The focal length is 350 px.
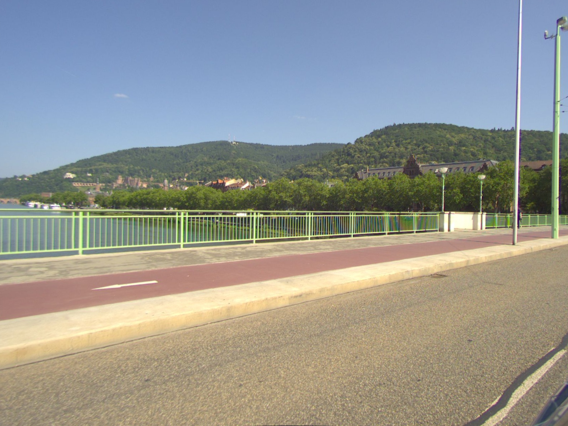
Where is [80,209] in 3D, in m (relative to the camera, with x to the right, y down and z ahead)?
(-4.76, -0.08, 8.35)

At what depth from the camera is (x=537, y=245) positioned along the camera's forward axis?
13647mm

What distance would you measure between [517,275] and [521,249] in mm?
5143

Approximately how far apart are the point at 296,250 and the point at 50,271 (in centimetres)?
587

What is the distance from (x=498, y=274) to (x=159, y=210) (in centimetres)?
869

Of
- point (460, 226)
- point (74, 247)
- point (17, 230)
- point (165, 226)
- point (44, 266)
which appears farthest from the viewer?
point (460, 226)

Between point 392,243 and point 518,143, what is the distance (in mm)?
6761

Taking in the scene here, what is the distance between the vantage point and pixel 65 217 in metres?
8.21

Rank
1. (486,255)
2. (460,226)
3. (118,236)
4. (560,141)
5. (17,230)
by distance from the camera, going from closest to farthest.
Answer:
(17,230), (118,236), (486,255), (560,141), (460,226)

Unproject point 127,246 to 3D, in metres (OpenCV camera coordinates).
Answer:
(-3.99, 0.83, 9.09)

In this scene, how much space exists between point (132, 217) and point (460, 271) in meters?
8.36

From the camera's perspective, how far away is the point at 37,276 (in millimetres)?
6227

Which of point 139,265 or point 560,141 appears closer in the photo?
point 139,265

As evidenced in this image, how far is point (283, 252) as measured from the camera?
31.8ft

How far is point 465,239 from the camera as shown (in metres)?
15.0

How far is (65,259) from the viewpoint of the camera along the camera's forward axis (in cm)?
782

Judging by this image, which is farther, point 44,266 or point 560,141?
point 560,141

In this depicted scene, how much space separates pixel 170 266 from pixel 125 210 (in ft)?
8.56

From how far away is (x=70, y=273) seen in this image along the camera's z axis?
21.0 ft

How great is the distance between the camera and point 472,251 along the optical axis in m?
10.9

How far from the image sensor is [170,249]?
32.1ft

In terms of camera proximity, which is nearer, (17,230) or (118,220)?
(17,230)

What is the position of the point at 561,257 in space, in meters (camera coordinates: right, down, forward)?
(9.30, 1.43, 11.63)
